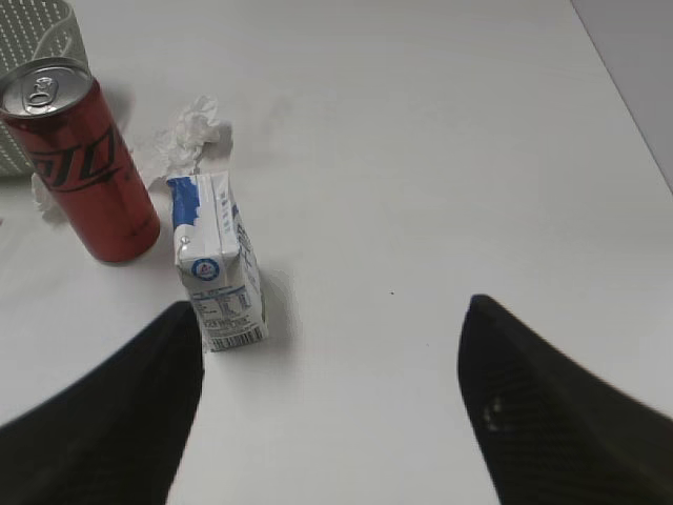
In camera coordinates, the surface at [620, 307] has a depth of fourteen inches.
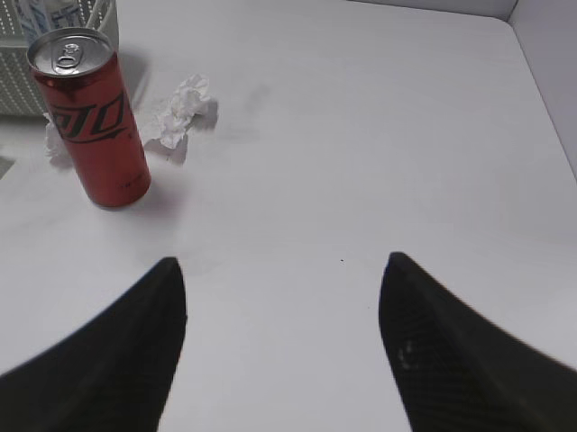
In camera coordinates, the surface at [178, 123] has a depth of seventeen inches.
